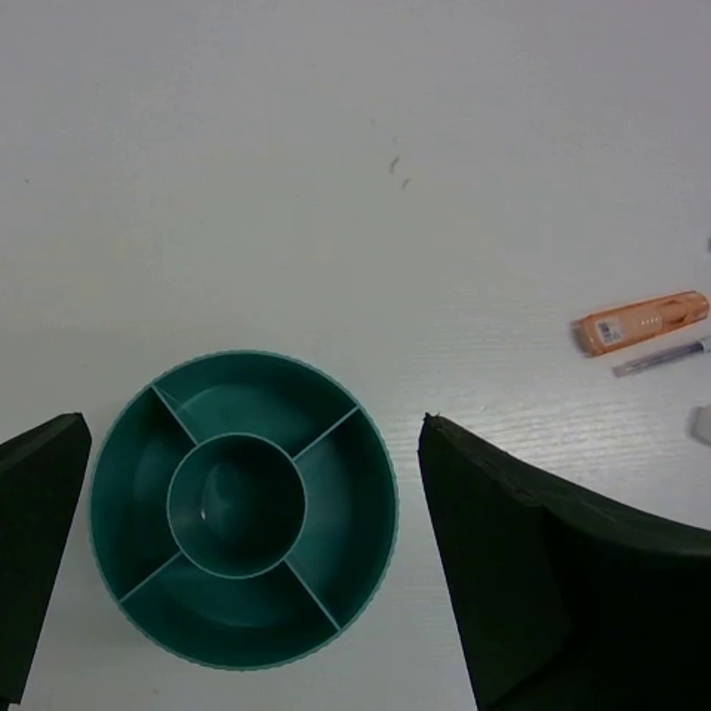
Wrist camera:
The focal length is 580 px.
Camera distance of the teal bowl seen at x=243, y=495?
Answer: 13.1 inches
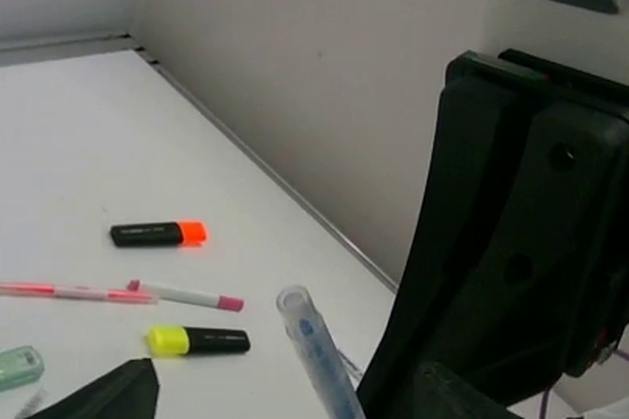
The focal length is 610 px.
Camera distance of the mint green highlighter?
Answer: 18.0 inches
